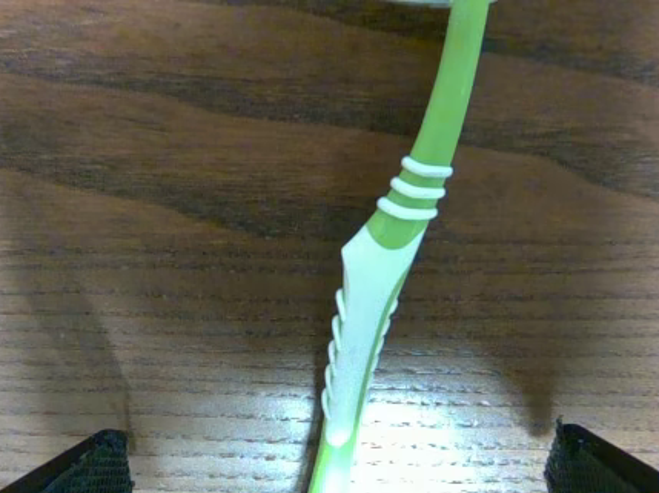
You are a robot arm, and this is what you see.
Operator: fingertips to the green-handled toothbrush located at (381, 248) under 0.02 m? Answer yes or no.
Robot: No
